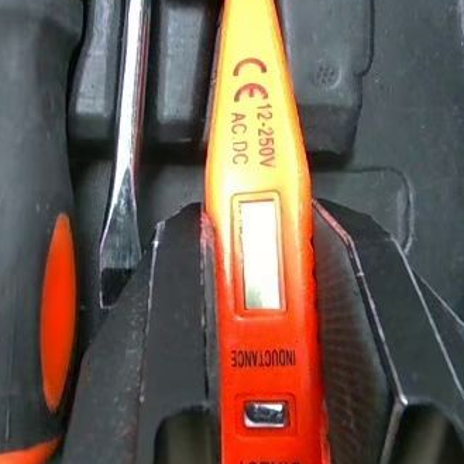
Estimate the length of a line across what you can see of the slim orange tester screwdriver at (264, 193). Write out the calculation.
True size ≈ 1.8 cm
Edges: (204, 197), (312, 190)
Size in the image = √((312 − 204)² + (197 − 190)²) = 108 px
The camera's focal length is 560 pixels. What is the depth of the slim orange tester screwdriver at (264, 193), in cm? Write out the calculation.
Depth = focal length × true size / size in the image = 560 × 1.8 / 108 = 9.3 cm
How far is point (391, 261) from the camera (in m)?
0.075
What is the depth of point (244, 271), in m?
0.087
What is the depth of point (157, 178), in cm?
10.9
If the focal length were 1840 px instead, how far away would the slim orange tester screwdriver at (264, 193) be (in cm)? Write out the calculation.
Depth = focal length × true size / size in the image = 1840 × 1.8 / 108 = 30.7 cm
